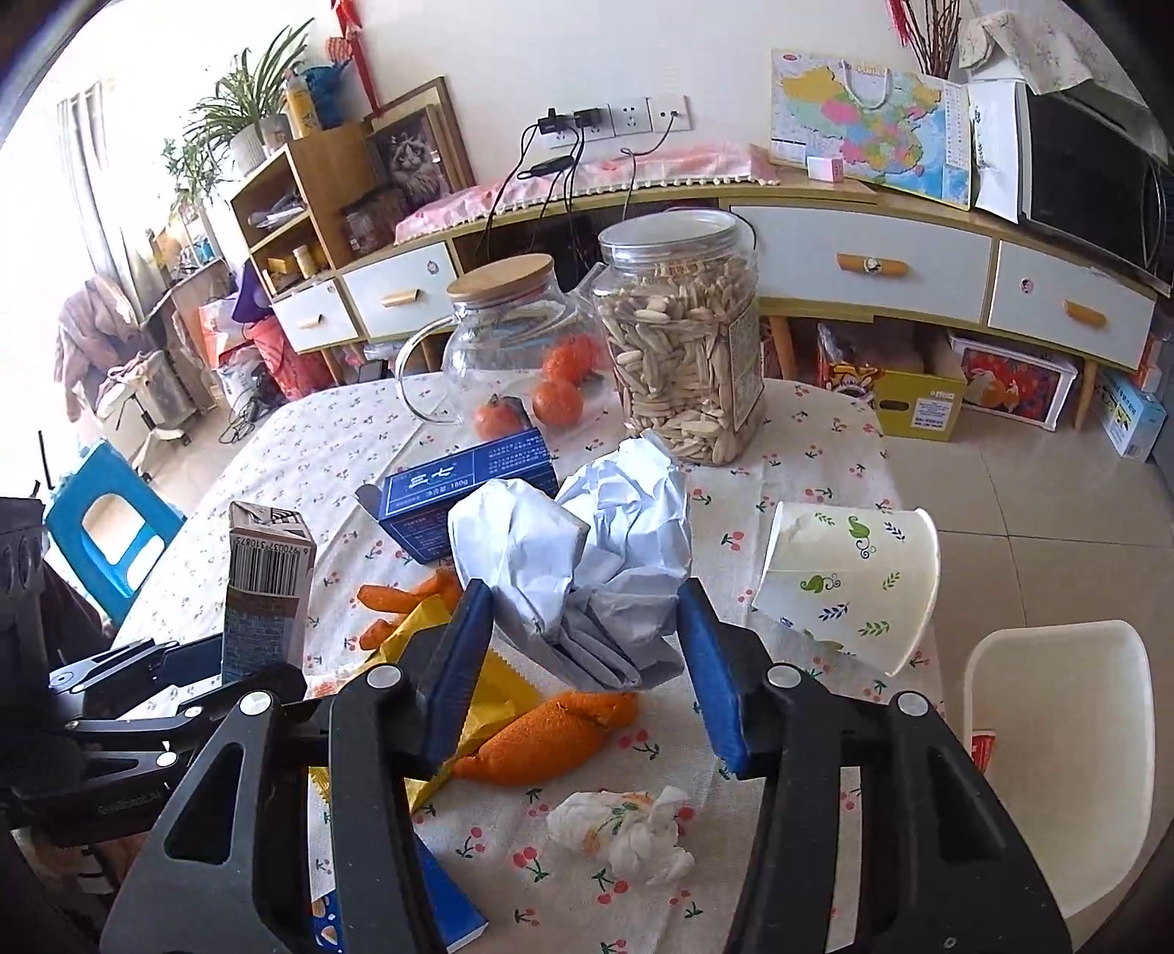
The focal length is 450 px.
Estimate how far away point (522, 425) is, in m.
0.348
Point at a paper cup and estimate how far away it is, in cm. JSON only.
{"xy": [850, 577], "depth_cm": 16.7}
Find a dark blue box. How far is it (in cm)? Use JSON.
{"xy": [417, 498], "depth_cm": 25.2}
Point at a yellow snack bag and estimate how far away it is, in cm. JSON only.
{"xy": [503, 697], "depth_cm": 19.4}
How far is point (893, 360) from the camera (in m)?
0.707
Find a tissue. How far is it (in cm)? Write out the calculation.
Position in the image: (585, 571)
Edges: (494, 607), (690, 548)
Size in pixels = sqrt((690 - 494)^2 + (607 - 548)^2) = 205 px
True size: about 5.2 cm
Distance = focal length * true size / size in pixels = 450 * 5.2 / 205 = 11.4 cm
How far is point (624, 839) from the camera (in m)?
0.129
